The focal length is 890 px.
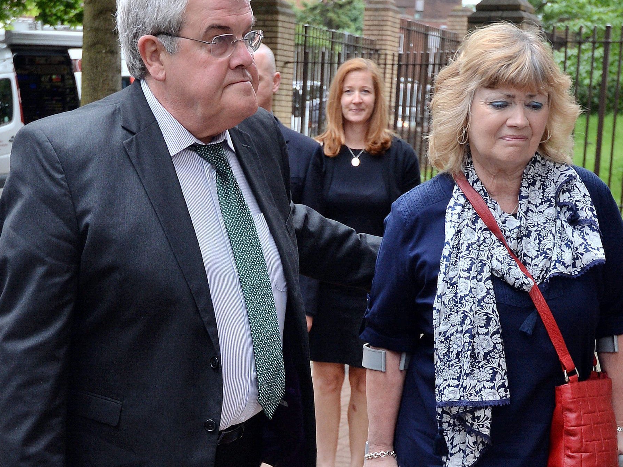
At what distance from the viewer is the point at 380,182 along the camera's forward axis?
4418 millimetres

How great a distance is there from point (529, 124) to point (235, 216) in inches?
32.2

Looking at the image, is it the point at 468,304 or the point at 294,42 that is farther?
the point at 294,42

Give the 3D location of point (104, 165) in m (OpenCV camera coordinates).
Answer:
(-0.48, -0.16, 2.07)

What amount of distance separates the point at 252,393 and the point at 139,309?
1.32ft

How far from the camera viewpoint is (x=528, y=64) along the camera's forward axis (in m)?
2.37

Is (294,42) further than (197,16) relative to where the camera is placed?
Yes

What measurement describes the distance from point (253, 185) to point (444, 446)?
0.85m

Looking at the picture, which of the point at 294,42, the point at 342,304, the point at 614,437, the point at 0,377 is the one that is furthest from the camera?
the point at 294,42

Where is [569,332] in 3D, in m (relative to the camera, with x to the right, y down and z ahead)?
(0.67, 0.26, 2.32)

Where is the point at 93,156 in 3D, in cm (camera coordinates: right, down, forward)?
(-51, -18, 206)

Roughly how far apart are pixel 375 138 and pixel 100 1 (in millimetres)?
4135

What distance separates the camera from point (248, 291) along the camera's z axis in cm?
221

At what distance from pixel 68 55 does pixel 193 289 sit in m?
15.1

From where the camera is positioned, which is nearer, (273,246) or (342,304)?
(273,246)

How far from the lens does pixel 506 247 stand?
2327mm

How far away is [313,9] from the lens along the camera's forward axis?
1486 inches

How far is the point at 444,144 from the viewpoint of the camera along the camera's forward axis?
251 cm

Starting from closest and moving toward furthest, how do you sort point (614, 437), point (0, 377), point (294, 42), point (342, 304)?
point (0, 377) < point (614, 437) < point (342, 304) < point (294, 42)

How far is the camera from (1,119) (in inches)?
585

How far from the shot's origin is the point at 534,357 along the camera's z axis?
90.7 inches

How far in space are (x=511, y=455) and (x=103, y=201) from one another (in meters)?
1.22

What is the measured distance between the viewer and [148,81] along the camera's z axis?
2.27m
